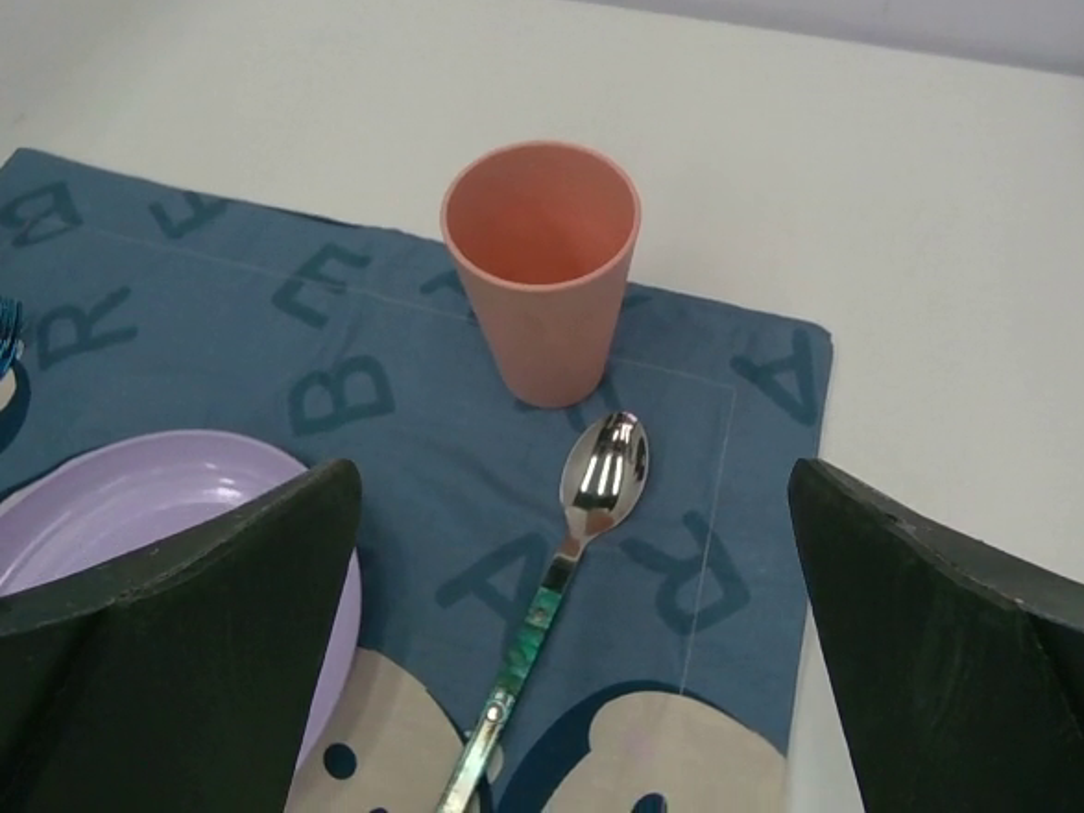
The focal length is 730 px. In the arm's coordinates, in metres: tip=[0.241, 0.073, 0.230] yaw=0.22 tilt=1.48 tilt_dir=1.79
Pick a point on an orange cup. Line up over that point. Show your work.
Orange cup: pixel (542, 268)
Where the gripper would land: (578, 691)
Gap right in the picture: about -0.021 m
Gap up in the picture: about 0.204 m
Picture right, in the arm's axes = (cos(yaw), sin(yaw)) = (cos(0.22), sin(0.22)) = (0.976, 0.218)
Picture up, in the arm's axes = (-sin(yaw), cos(yaw)) = (-0.218, 0.976)
Move = gap right * picture right + gap up * picture up = -0.021 * (0.976, 0.218) + 0.204 * (-0.218, 0.976) = (-0.065, 0.195) m
Target = tip + move = (0.241, 0.073) + (-0.065, 0.195) = (0.176, 0.268) m
Length of the move = sqrt((-0.065)^2 + 0.195^2) = 0.206 m
Lined up before the move (within 0.02 m)? 0.206 >= 0.02, so no
